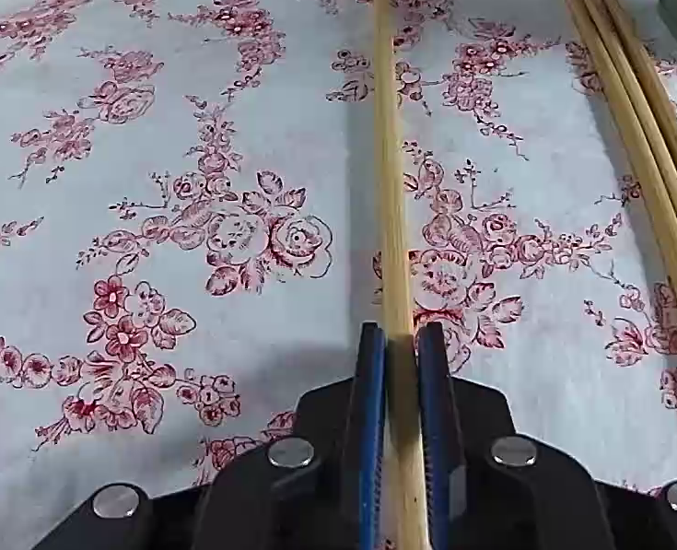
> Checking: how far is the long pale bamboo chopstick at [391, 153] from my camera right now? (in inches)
Approx. 6.4 inches.
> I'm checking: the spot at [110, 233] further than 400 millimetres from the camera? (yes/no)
No.
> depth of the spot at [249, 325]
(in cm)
Approx. 13.8 centimetres.
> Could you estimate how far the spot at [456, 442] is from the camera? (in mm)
Approx. 84 millimetres.
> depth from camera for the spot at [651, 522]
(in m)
Approx. 0.066 metres.
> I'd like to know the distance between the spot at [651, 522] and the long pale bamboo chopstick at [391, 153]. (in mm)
Approx. 124 millimetres.
